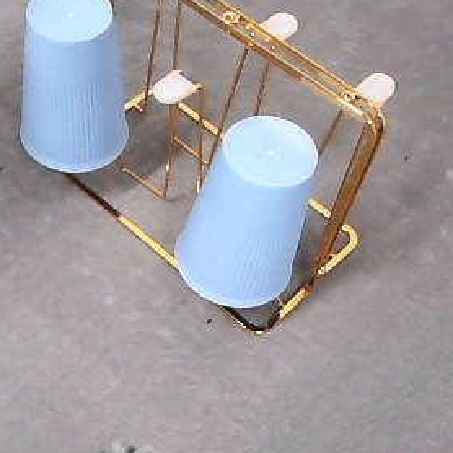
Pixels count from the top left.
**Question:** narrower than 3 cm, the blue cup at 238,240? True or false?
**Answer:** False

**Question:** What's the z-distance of the blue cup at 238,240 from the camera? Roughly is fine.
**Answer:** About 45 cm

**Question:** What size is the blue cup at 238,240 along its longest edge? Roughly is fine.
**Answer:** About 12 cm

